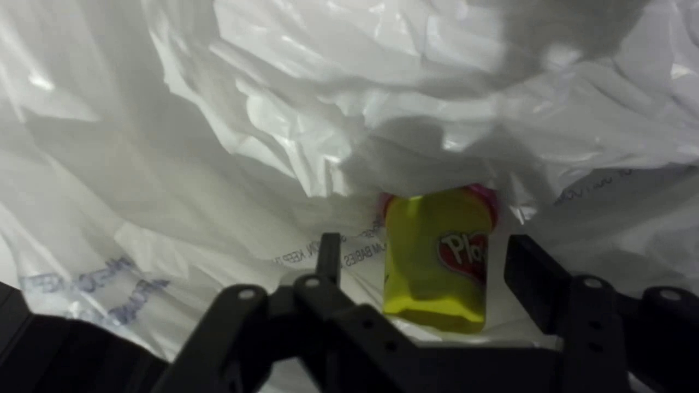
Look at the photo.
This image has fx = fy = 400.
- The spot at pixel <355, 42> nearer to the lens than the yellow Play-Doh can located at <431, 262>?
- yes
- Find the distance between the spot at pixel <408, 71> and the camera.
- 13.2 cm
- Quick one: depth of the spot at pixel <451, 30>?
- 12.1 cm
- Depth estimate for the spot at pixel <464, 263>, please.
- 15.5 cm
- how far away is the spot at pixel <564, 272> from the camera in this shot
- 12.9 cm
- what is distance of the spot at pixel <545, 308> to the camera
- 13.2 cm
